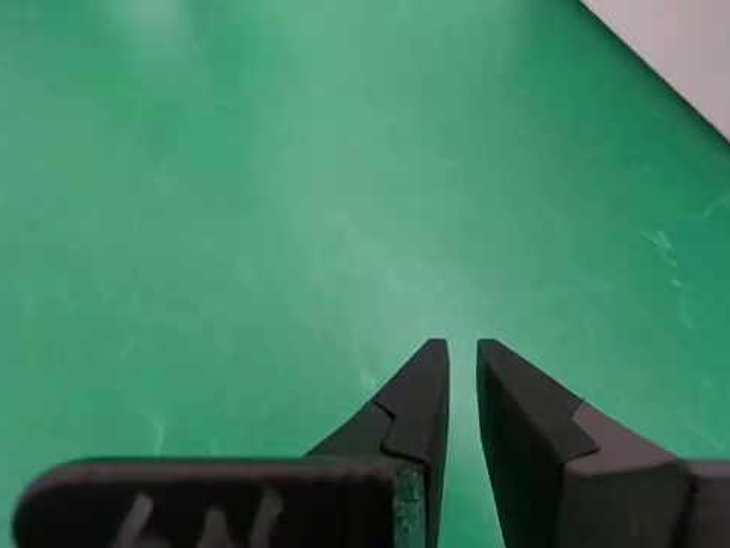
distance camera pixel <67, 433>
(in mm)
177
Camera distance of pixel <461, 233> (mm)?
193
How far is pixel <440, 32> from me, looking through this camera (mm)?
236
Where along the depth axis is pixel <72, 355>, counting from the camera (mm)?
189
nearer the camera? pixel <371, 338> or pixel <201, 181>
pixel <371, 338>
